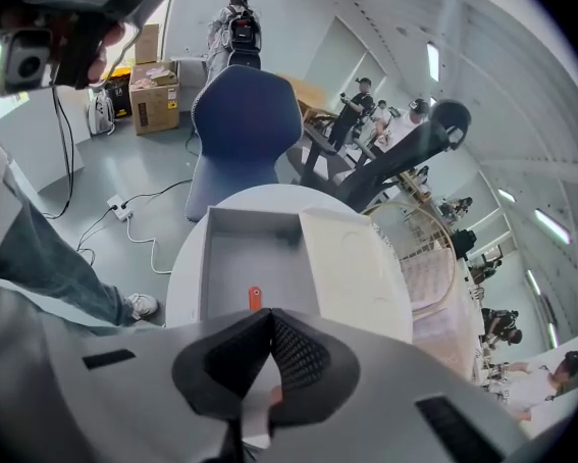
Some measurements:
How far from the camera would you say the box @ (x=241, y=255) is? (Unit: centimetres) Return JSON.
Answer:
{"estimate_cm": 20.4}
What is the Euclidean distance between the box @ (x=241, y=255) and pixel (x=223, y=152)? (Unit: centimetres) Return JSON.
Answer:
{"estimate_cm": 58.5}
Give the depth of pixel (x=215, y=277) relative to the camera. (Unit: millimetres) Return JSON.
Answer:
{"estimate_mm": 177}
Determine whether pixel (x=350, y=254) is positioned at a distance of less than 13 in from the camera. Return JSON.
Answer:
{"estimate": true}
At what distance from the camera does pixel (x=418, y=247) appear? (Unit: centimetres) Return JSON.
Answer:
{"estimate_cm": 266.1}
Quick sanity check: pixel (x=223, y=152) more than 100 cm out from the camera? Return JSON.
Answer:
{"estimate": false}
